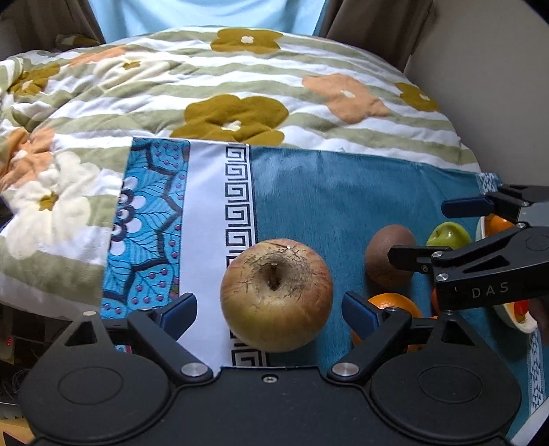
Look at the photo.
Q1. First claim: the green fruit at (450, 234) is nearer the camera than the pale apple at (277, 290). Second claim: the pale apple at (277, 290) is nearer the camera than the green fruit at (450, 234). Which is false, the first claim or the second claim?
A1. the first claim

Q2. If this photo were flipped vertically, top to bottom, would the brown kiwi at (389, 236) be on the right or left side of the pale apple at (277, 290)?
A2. right

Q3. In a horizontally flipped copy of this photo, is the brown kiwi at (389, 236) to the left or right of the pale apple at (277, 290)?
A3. left

